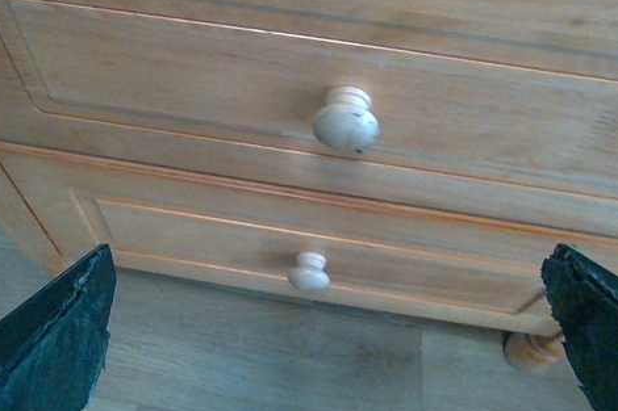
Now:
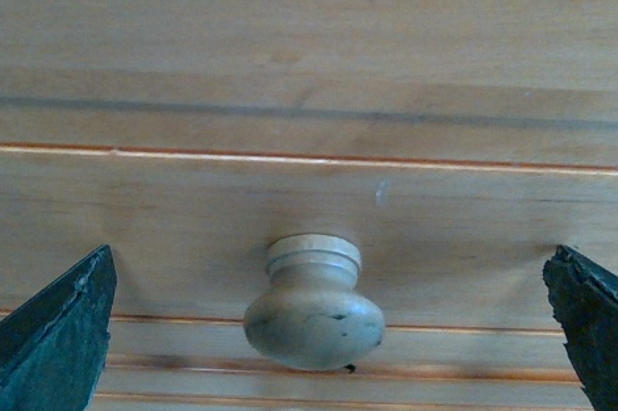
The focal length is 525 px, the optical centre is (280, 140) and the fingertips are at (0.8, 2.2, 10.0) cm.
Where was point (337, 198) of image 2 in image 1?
[361, 65]
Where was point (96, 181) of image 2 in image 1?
[258, 46]
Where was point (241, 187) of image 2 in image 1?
[320, 55]
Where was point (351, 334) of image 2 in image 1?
[361, 124]
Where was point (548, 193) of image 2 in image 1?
[456, 71]
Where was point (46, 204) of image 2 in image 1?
[227, 57]
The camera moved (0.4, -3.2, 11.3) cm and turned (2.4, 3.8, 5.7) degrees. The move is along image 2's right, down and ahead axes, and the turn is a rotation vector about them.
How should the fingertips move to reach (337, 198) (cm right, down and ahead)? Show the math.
In image 1: (361, 65)
Lens distortion: small
Corrected for the turn = (361, 65) rotated by (-2.4, -3.8, -5.7) degrees = (319, 82)
Shift in y = 82 - 198 = -116 px
Pixels from centre = 82 - 140 = -58 px
Depth = (focal length * move down - pixels from centre * move ahead) / shift = (525 * (-3.2) - (-58) * 11.3) / (-116) = (-1680 - (-655.4)) / (-116) = -1024.6 / (-116) = 8.8 cm
Right of the camera = (x - centre x) * depth / focal length = (337 - 280) * 8.8 / 525 = 1.0 cm
Down from the camera = (y - centre y) * depth / focal length = (198 - 140) * 8.8 / 525 = 1.0 cm
From the fingertips = (right, down, depth) - fingertips = (1.0, 1.0, 8.8) - (0.8, 2.2, 10.0) = (0.2, -1.2, -1.2) cm
Between the fingers? maybe
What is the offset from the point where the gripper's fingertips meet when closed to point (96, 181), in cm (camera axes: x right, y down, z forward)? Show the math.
In image 1: (258, 46)
Lens distortion: small
Corrected for the turn = (258, 46) rotated by (-2.4, -3.8, -5.7) degrees = (215, 72)
Shift in x = 215 - 96 = 119 px
Pixels from centre = 215 - 280 = -65 px
Depth = (focal length * move right - pixels from centre * move ahead) / shift = (525 * 0.4 - (-65) * 11.3) / 119 = (210 - (-734.5)) / 119 = 944.5 / 119 = 7.9 cm
Right of the camera = (x - centre x) * depth / focal length = (96 - 280) * 7.9 / 525 = -2.8 cm
Down from the camera = (y - centre y) * depth / focal length = (181 - 140) * 7.9 / 525 = 0.6 cm
From the fingertips = (right, down, depth) - fingertips = (-2.8, 0.6, 7.9) - (0.8, 2.2, 10.0) = (-3.6, -1.6, -2.1) cm
Between the fingers? no
